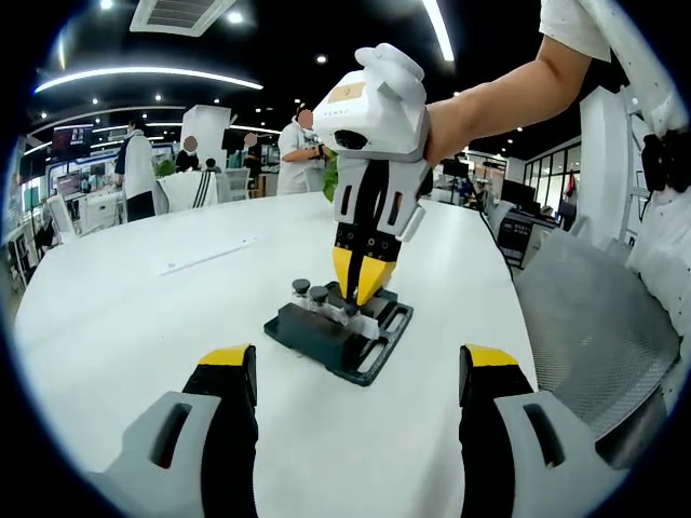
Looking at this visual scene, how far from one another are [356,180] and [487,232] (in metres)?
0.95

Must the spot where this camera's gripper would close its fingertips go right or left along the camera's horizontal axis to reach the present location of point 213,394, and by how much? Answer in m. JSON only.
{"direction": "left", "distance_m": 0.056}

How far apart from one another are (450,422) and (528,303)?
30.4 cm

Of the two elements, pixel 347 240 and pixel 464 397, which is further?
pixel 347 240

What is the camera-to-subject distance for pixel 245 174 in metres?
2.56

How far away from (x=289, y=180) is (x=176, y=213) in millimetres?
955

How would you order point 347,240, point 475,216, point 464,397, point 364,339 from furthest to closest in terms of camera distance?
point 475,216, point 364,339, point 347,240, point 464,397

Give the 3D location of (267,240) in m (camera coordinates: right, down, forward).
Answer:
(-0.228, -0.033, 0.581)

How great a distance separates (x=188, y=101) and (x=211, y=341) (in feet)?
17.80

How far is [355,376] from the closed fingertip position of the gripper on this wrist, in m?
0.10

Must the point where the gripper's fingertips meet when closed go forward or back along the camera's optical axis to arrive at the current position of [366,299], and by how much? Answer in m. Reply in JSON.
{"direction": "forward", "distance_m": 0.085}

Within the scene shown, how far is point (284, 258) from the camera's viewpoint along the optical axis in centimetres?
47.9

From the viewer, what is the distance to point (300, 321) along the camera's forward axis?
21.9 centimetres

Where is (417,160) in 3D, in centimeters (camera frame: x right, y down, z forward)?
(4.9, -7.0, 16.0)

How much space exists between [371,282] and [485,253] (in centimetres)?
62.8

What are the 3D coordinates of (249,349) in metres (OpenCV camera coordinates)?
(-0.051, 0.048, 0.097)

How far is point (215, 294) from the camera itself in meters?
0.31

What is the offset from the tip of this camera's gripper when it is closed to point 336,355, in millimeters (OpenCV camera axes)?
(-19, 39, 85)

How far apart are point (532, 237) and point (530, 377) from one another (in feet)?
9.18

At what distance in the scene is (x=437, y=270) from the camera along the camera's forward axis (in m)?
0.49

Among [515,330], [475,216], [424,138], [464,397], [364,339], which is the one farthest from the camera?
[475,216]

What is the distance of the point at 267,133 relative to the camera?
503.1 cm

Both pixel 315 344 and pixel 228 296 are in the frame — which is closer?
pixel 315 344

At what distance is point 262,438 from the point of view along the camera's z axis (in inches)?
4.91

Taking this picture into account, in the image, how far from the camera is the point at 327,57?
2505 mm

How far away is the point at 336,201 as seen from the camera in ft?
0.68

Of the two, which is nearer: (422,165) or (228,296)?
(422,165)
